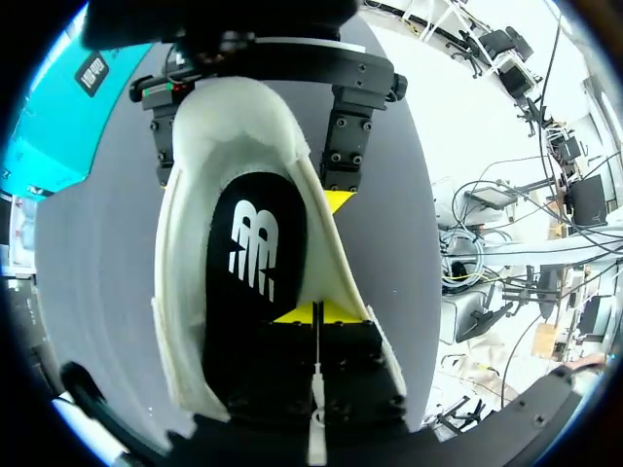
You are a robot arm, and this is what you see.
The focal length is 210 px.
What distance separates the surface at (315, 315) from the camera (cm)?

about 10.0 cm

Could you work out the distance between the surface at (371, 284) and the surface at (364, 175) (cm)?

about 9.6 cm

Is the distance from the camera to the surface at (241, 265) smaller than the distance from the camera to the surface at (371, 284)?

yes

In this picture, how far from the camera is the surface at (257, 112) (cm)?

about 7.0 cm

